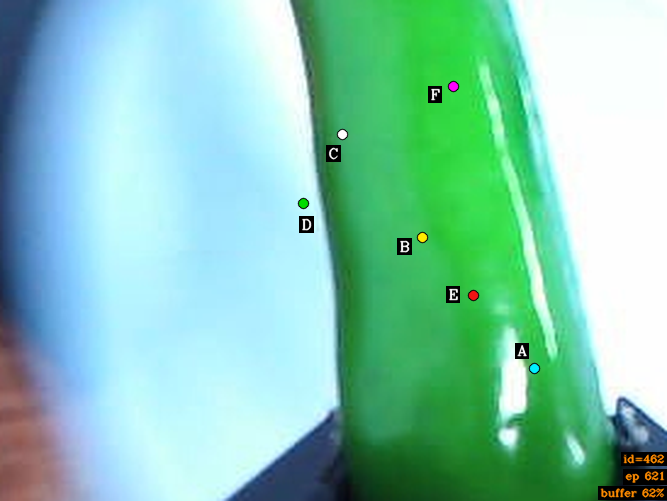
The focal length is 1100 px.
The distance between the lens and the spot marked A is one hundred five millimetres.
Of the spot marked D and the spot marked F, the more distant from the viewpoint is the spot marked D.
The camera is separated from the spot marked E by one hundred six millimetres.
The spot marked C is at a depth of one hundred fourteen millimetres.
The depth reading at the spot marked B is one hundred eight millimetres.
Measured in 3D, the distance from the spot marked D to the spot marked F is two hundred thirty-three millimetres.
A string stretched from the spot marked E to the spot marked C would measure twenty-two millimetres.
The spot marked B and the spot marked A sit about seventeen millimetres from each other.
